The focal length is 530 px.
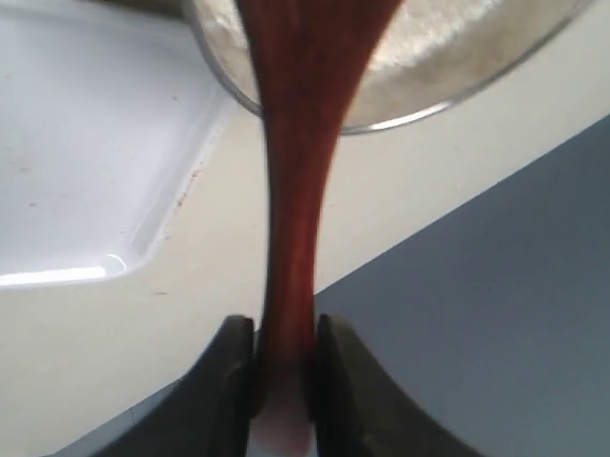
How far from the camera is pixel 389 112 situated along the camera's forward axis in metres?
0.19

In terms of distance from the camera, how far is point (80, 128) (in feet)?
0.72

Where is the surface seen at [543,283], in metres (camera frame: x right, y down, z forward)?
(0.192, 0.044, 0.437)

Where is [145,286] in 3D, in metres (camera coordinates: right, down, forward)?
(-0.113, 0.041, 0.374)

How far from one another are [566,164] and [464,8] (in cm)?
28.7

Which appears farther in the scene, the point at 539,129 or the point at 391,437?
the point at 539,129

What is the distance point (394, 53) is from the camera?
18.7 centimetres

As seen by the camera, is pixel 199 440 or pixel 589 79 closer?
pixel 199 440

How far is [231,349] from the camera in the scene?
9.8cm

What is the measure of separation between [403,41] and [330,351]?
12.6 cm

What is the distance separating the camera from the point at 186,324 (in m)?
0.46

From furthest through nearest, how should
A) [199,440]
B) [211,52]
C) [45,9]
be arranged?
1. [45,9]
2. [211,52]
3. [199,440]

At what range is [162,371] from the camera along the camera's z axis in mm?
553

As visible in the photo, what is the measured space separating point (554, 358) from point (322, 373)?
391 mm

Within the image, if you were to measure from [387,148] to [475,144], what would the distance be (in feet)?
0.24

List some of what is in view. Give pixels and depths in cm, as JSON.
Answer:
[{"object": "reddish-brown wooden spoon", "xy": [293, 191], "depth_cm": 10.1}]

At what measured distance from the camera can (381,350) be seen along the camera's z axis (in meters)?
0.50

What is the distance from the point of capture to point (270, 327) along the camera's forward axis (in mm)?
111
